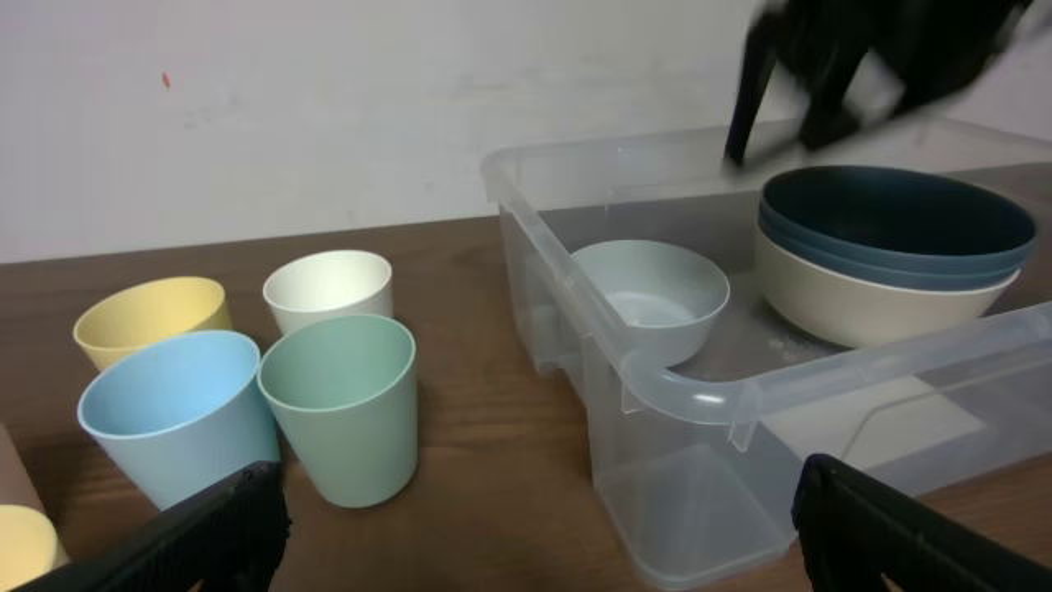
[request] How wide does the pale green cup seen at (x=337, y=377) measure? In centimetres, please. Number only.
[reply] 6.6
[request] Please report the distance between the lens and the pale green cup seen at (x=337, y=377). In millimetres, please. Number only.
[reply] 310
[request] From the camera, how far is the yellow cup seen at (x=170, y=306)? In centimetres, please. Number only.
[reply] 33.6
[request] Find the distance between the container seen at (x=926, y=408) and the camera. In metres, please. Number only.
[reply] 0.217
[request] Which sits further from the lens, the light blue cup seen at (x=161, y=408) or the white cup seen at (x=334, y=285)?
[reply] white cup
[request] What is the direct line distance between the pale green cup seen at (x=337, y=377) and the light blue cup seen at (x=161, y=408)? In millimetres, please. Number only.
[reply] 90
